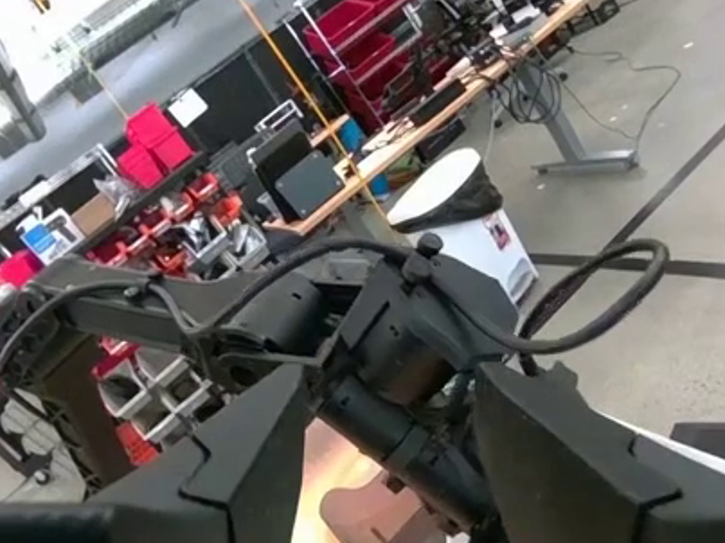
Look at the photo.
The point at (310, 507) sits 610 millimetres from the camera.
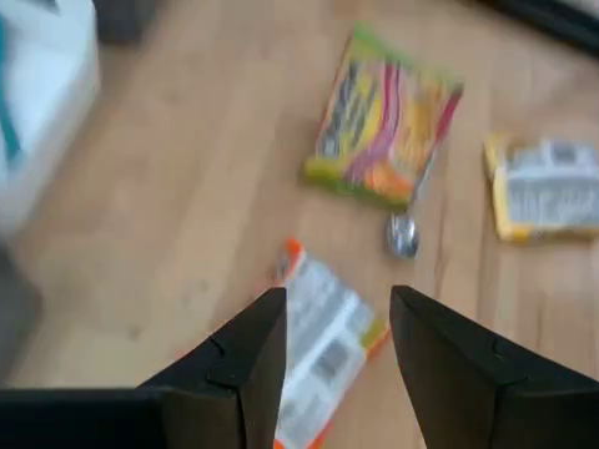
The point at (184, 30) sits 411 millimetres from the camera.
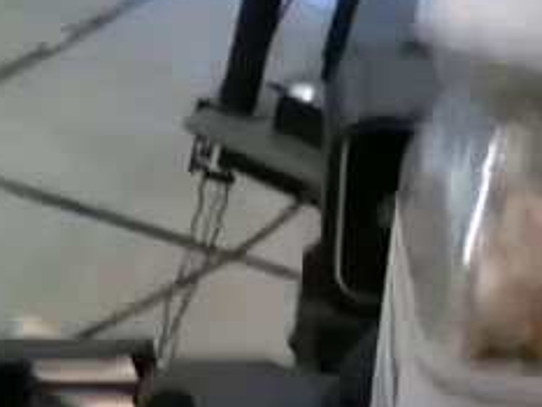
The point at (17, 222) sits 2472 millimetres from the camera.
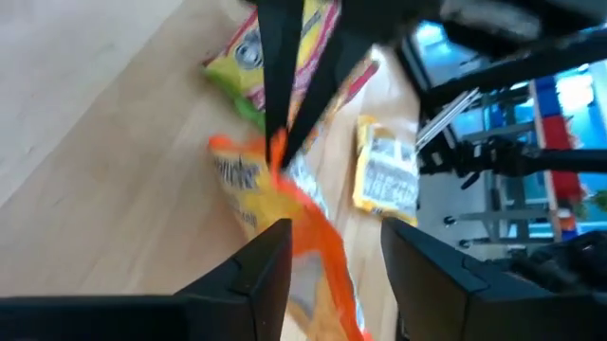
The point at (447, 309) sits 65 millimetres from the camera.
